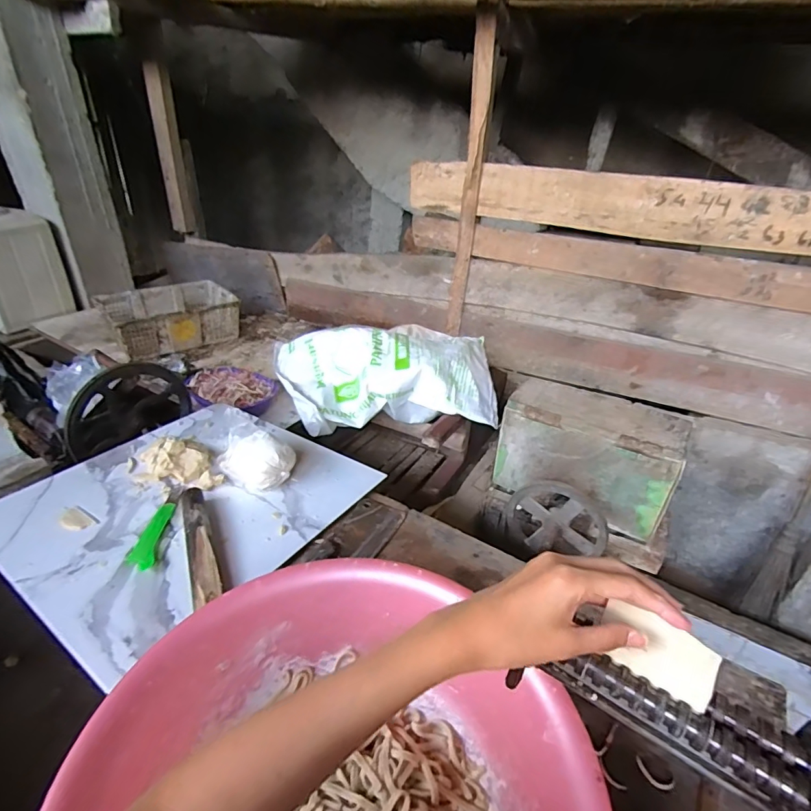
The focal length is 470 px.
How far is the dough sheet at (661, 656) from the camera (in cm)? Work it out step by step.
Endpoints: (602, 615), (715, 685)
Real size ~ 8.8 cm
Size in pixels = sqrt((715 - 602)**2 + (685 - 615)**2) = 133 px
Distance from the camera = focal length * real size / size in pixels = 470 * 8.8 / 133 = 31.1 cm
